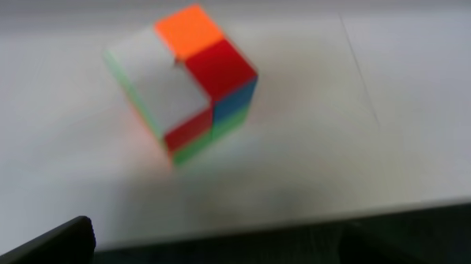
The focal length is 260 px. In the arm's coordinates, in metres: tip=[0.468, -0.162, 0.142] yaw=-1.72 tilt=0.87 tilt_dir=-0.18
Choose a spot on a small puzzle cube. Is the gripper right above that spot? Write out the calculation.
Small puzzle cube: pixel (183, 73)
Spot straight below the gripper: (213, 231)
Offset right in the picture ≈ -0.020 m
Offset up in the picture ≈ 0.078 m
Picture right, in the arm's axes = (cos(yaw), sin(yaw)) = (cos(-1.72), sin(-1.72)) = (-0.149, -0.989)
Picture up, in the arm's axes = (-sin(yaw), cos(yaw)) = (0.989, -0.149)
Move = offset right × picture right + offset up × picture up = -0.020 × (-0.149, -0.989) + 0.078 × (0.989, -0.149) = (0.080, 0.008) m
Goal = tip + move = (0.468, -0.162) + (0.080, 0.008) = (0.548, -0.154) m
Length of the move = √(0.080² + 0.008²) = 0.080 m
Lined up (within 0.02 m)? 0.080 ≥ 0.02, so no
